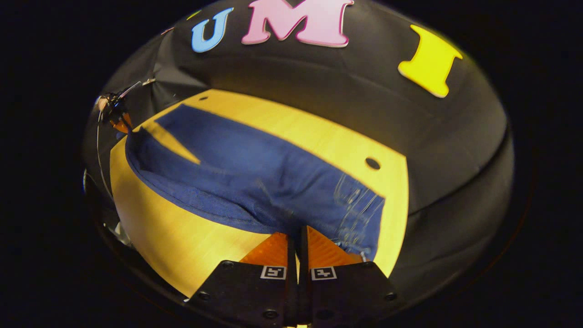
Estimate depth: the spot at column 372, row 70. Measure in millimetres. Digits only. 249
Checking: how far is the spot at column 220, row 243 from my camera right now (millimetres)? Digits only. 189
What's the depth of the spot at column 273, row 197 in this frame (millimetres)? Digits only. 257
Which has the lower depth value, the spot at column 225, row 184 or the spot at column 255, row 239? spot at column 255, row 239
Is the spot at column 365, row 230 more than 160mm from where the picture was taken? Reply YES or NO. YES.
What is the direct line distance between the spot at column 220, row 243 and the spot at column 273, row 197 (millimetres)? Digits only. 135
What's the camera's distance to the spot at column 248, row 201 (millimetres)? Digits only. 238
